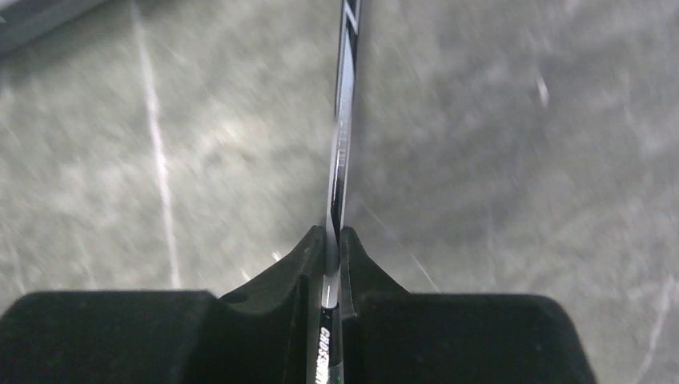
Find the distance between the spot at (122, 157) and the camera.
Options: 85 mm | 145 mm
145 mm
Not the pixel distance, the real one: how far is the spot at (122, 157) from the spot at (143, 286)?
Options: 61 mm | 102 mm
61 mm
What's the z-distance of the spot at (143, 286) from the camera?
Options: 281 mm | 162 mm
162 mm
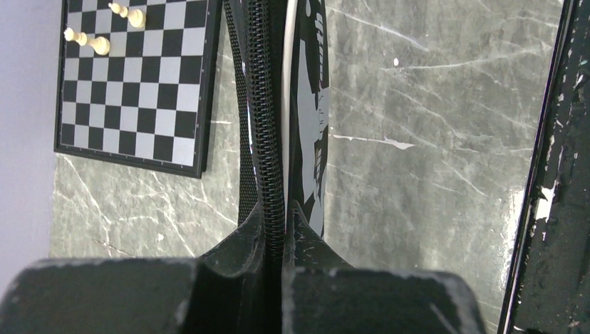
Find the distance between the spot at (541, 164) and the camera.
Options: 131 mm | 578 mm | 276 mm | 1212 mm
276 mm
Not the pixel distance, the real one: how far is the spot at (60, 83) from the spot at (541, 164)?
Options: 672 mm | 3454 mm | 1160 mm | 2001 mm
672 mm
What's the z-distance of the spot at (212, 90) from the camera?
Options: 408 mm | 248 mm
408 mm
